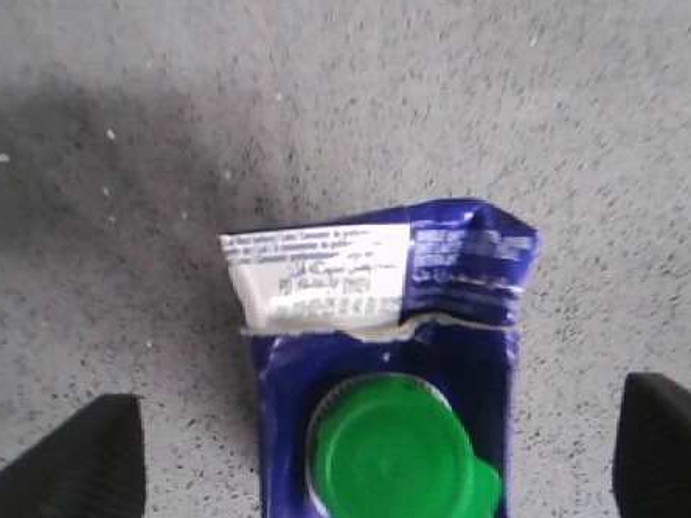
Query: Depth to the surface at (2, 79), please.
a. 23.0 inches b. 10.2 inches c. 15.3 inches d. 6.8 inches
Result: c. 15.3 inches
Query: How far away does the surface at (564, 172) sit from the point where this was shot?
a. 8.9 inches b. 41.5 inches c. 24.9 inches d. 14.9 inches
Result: d. 14.9 inches
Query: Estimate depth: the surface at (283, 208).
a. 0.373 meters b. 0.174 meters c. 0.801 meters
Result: a. 0.373 meters
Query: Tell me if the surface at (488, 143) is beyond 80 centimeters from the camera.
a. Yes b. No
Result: b. No
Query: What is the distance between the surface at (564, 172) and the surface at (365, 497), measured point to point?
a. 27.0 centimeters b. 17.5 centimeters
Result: a. 27.0 centimeters
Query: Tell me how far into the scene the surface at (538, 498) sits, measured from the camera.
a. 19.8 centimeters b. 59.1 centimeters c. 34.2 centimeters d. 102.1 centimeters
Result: c. 34.2 centimeters
